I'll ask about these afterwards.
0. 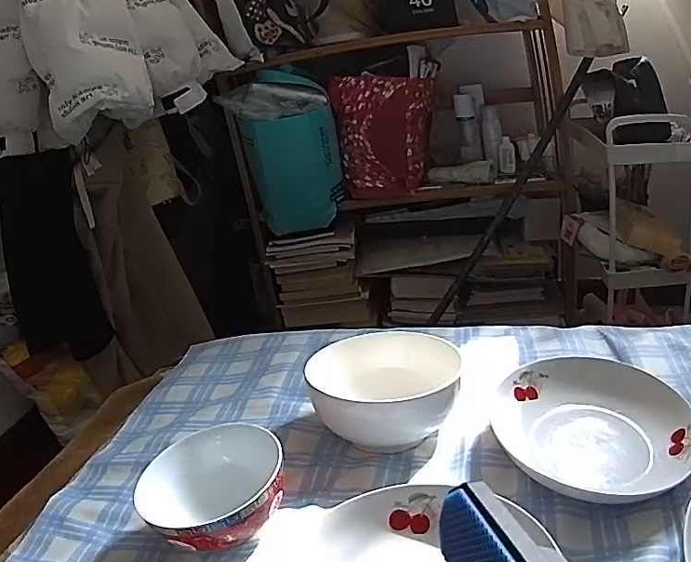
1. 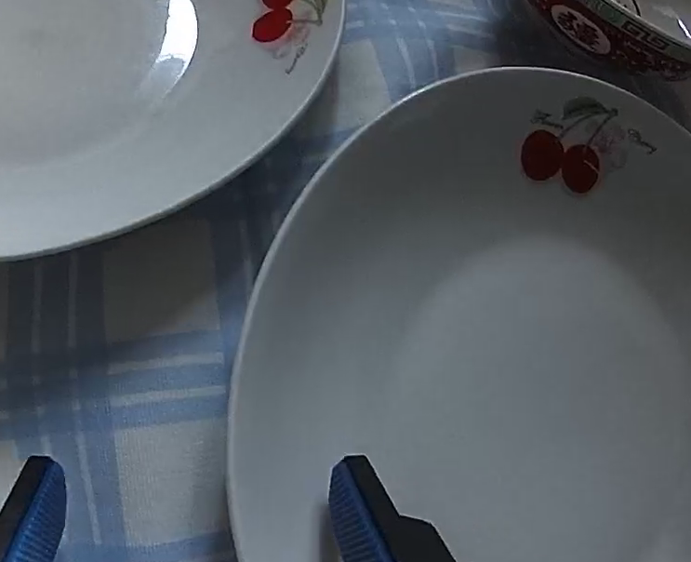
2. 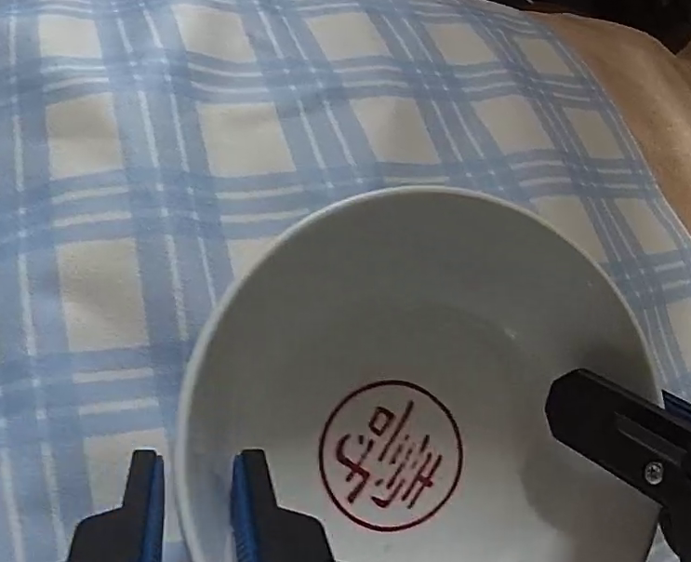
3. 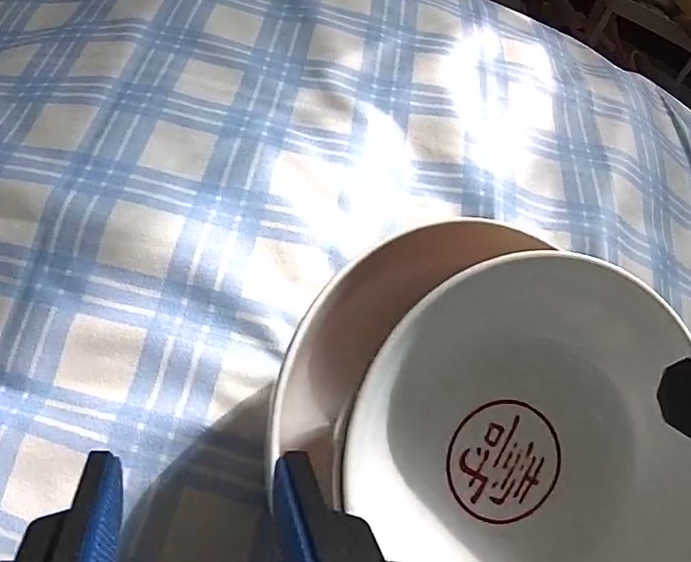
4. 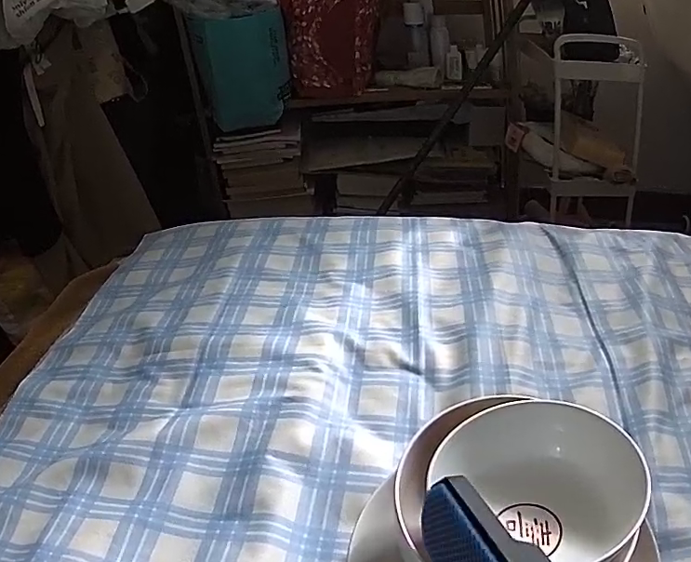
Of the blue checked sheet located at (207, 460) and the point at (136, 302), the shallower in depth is the blue checked sheet located at (207, 460).
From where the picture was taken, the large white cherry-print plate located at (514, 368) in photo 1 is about 16 cm away.
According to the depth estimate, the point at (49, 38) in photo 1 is 16 cm from the camera.
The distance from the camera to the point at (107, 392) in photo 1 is 13 cm.
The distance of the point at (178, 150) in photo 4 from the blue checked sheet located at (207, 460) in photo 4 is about 102 cm.
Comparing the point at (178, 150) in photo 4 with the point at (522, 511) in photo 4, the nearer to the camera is the point at (522, 511) in photo 4.
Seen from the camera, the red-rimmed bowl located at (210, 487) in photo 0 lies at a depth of 42 cm.
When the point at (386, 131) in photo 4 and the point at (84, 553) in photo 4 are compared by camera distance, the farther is the point at (386, 131) in photo 4.
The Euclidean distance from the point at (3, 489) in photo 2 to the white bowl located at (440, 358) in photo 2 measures 12 cm.
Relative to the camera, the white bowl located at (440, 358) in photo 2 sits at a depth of 16 cm.
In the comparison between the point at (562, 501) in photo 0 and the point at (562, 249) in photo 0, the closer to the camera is the point at (562, 501) in photo 0.
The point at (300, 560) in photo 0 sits 35 cm from the camera.
